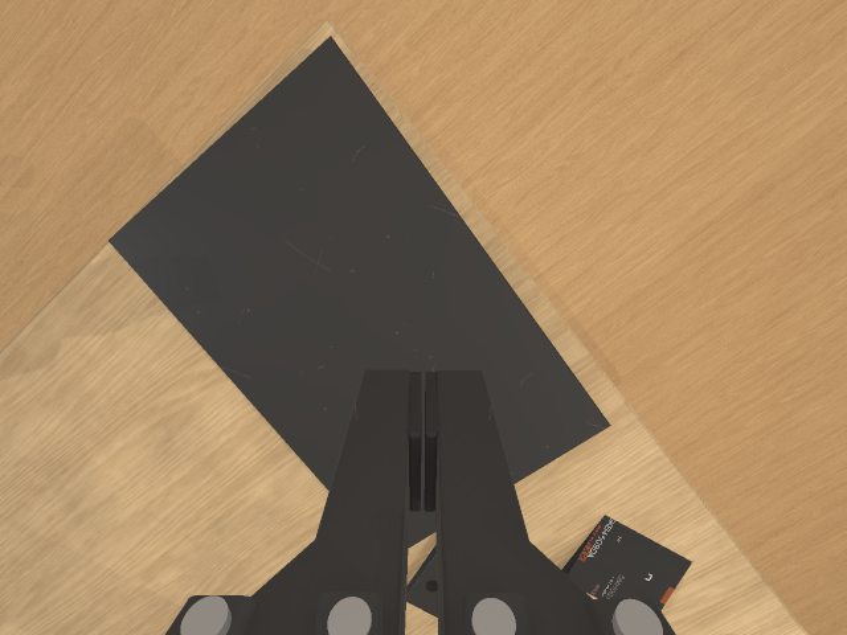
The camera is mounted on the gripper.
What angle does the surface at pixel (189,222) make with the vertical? 90 deg
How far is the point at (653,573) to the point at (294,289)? 297 mm
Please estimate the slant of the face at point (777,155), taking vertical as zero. 90 deg
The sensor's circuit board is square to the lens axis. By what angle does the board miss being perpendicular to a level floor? 76 deg
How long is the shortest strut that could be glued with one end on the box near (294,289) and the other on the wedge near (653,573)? 68 mm
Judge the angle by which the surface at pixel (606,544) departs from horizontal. 9 deg
